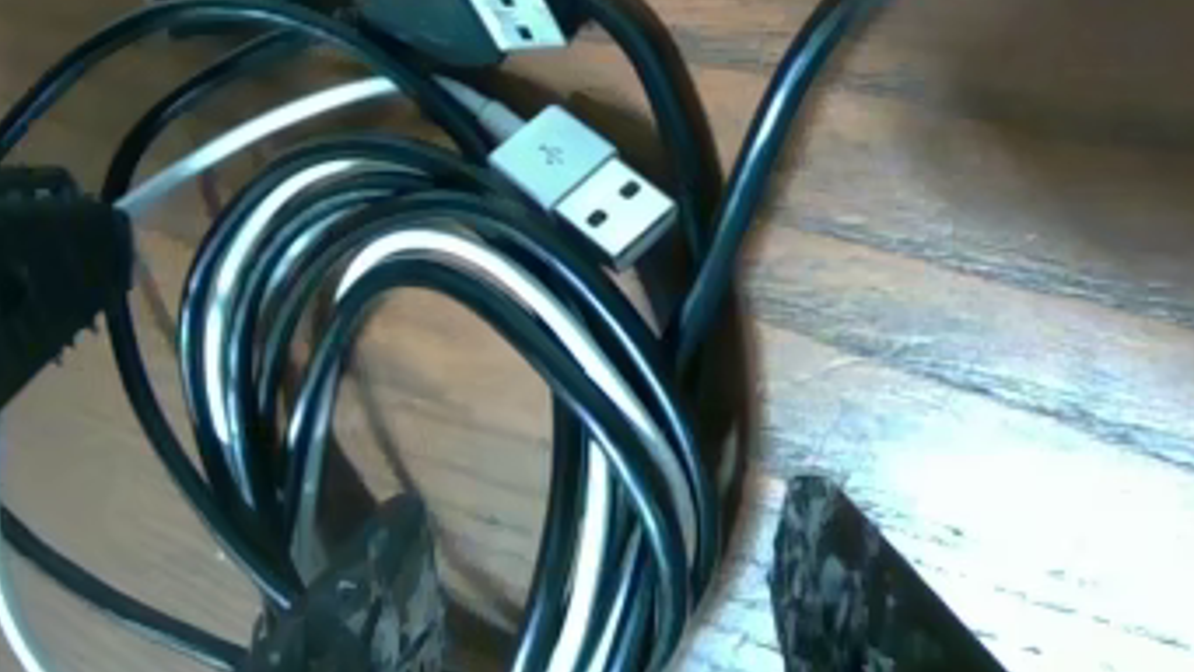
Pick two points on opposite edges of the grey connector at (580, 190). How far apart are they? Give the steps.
Real size ≈ 1.2 cm
Edges: (560, 216), (615, 148)
Size in the image = √((615 - 560)² + (216 - 148)²) = 87 px
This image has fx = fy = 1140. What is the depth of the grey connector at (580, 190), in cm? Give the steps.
Depth = focal length · real size / size in the image = 1140 · 1.2 / 87 = 15.7 cm
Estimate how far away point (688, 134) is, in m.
0.153
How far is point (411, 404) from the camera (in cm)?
19.0
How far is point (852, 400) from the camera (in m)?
0.144
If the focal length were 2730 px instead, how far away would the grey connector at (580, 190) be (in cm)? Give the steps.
Depth = focal length · real size / size in the image = 2730 · 1.2 / 87 = 37.7 cm
